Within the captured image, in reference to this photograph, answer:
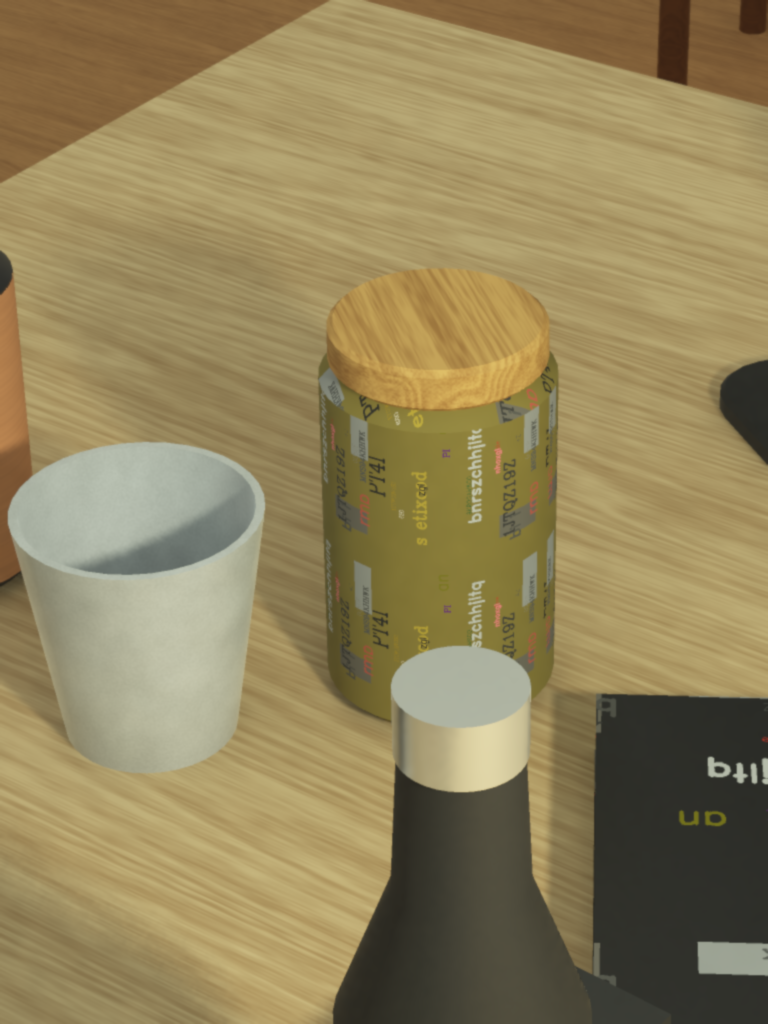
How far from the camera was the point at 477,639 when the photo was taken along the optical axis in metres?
0.983

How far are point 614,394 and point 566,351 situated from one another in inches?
1.57

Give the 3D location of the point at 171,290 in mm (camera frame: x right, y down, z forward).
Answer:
(-91, -95, 1278)

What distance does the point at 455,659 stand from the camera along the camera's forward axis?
2.115 feet

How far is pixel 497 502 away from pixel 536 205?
0.408 metres

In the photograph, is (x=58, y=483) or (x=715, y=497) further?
(x=715, y=497)

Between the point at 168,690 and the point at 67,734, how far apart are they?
59mm

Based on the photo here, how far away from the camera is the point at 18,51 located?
3.053m

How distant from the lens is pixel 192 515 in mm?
1009

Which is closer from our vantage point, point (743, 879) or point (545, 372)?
point (743, 879)

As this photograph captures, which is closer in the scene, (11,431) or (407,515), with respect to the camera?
(407,515)

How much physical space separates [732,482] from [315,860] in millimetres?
273

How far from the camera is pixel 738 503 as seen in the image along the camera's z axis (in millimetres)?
1126

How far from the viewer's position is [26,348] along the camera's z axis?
4.059ft

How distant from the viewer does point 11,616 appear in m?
1.071

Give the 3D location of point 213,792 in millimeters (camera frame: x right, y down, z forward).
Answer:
(-56, 93, 982)

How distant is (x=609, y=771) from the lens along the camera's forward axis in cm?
94.8
